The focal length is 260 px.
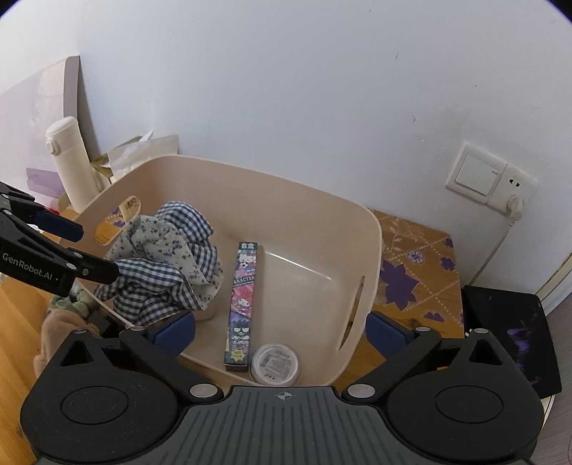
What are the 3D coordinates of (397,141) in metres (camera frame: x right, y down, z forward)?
(0.163, -0.162, 0.351)

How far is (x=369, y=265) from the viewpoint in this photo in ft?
0.76

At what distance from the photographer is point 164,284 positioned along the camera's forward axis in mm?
211

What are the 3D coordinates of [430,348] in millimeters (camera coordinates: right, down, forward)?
(46, 32, 72)

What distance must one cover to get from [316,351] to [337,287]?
0.275 feet

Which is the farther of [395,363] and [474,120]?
[474,120]

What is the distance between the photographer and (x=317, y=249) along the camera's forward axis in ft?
1.02

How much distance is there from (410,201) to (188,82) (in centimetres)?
43.0

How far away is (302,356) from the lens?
258 mm

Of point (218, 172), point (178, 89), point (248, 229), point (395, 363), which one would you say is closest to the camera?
point (395, 363)

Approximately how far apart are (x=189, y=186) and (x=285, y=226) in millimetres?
135

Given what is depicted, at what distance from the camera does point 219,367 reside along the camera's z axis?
0.24 m

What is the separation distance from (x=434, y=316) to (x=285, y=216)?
236mm

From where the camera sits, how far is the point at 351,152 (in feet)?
1.27

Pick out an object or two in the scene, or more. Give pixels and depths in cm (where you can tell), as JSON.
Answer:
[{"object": "tin", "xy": [274, 364]}, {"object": "wall socket", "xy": [511, 188], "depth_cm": 31.7}, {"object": "box", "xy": [243, 304], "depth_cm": 27.5}, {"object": "cloth", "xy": [168, 261], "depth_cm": 22.2}]

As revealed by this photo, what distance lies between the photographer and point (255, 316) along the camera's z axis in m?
0.28

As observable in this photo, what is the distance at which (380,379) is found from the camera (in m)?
0.06

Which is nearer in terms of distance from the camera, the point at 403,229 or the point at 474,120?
the point at 474,120
